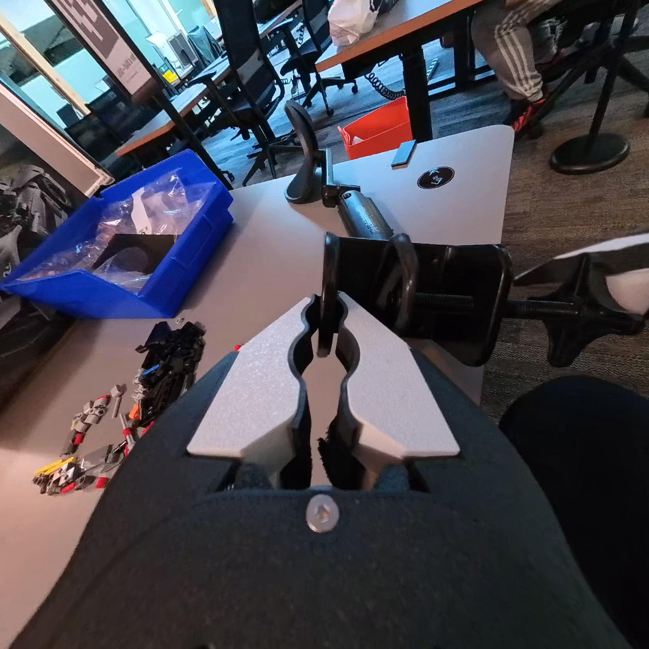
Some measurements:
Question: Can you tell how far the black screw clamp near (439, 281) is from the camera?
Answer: ~0.151 meters

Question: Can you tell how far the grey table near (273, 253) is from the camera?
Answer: ~0.329 meters

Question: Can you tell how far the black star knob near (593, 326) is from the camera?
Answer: ~0.151 meters

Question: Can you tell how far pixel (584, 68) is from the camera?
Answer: ~1.196 meters

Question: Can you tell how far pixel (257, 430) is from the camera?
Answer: ~0.068 meters

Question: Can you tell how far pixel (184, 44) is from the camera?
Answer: ~3.589 meters

